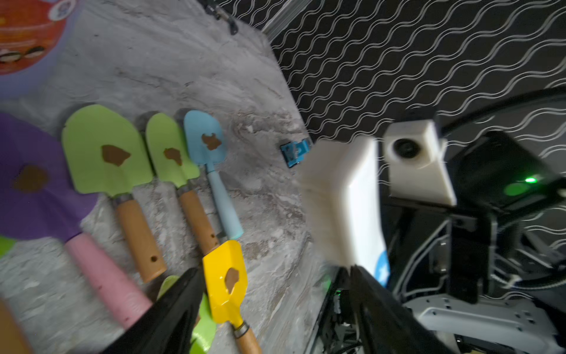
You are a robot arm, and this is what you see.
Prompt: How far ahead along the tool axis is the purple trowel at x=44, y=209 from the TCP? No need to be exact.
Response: 8 cm.

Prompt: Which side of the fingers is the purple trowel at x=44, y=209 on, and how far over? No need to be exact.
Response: 20 cm to the left.

